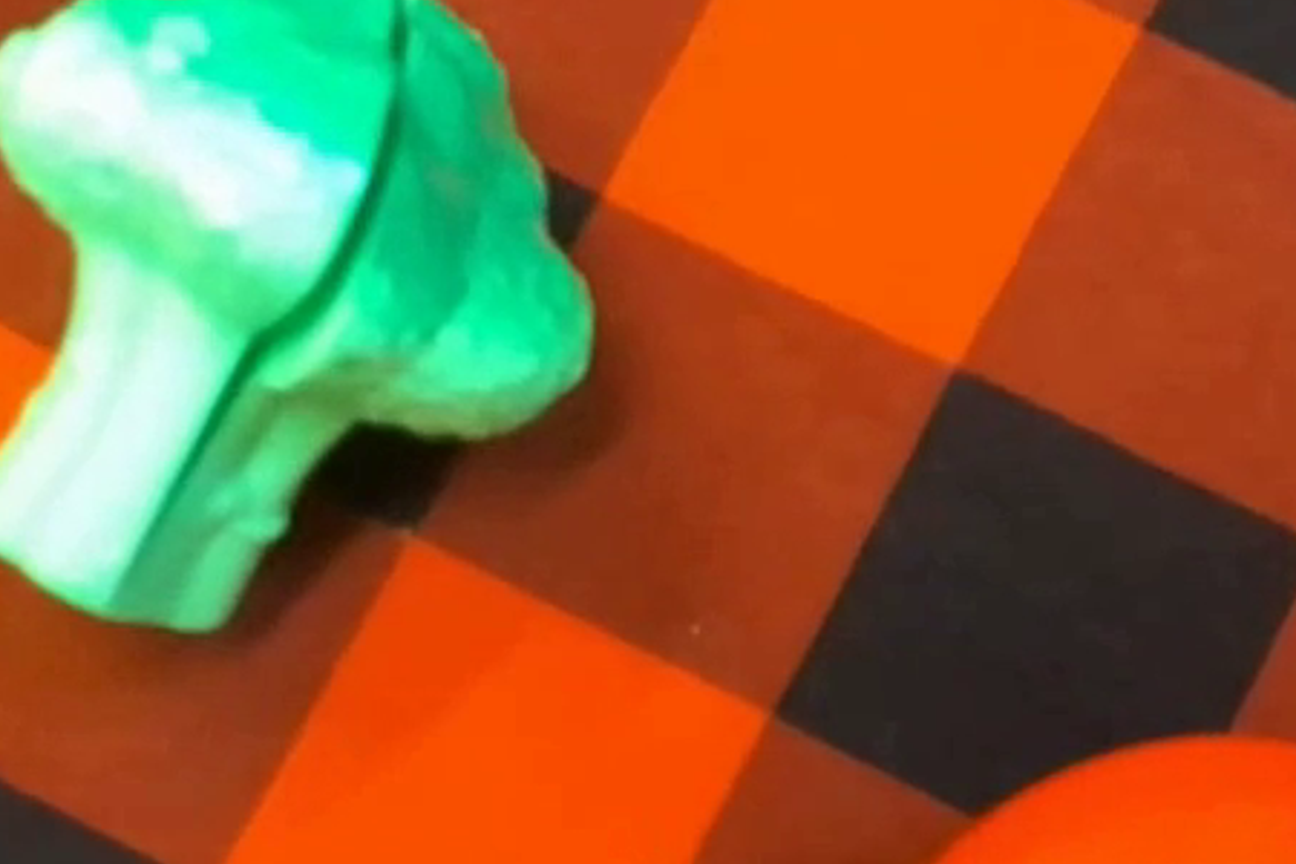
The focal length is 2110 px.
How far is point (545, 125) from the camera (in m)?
0.222
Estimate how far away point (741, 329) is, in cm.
21.8
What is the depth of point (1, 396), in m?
0.220
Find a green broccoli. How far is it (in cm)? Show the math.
Location: (254, 128)
Edges: (75, 282), (590, 307)
Span in pixels = √((590 - 75)² + (307 - 282)²) = 516 px
Real span ≈ 4.4 cm
Depth = focal length × real span / span in pixels = 2110 × 4.4 / 516 = 18.0 cm
